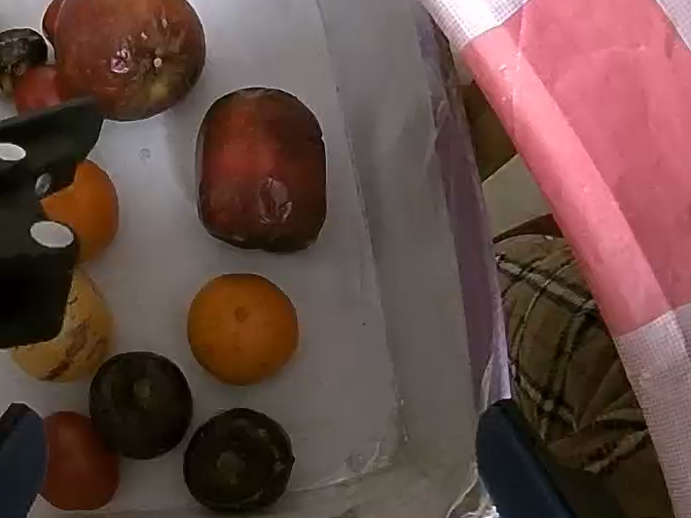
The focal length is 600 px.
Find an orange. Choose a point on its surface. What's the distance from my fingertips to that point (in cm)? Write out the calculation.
Where the fingertips would meet: at (268, 418), depth ≈ 12.9 cm
Orange: at (241, 324), depth ≈ 22.3 cm
Forward = object depth − fingertip depth = 22.3 − 12.9 = 9.4 cm
Right of the fingertips ≈ -0.9 cm
Down from the fingertips ≈ -1.0 cm
Distance = √(forward² + right² + down²) = √(9.4² + (-0.9)² + (-1.0)²) = 9.5 cm
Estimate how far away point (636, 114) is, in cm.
8.2
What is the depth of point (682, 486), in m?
0.08
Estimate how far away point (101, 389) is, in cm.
21.9
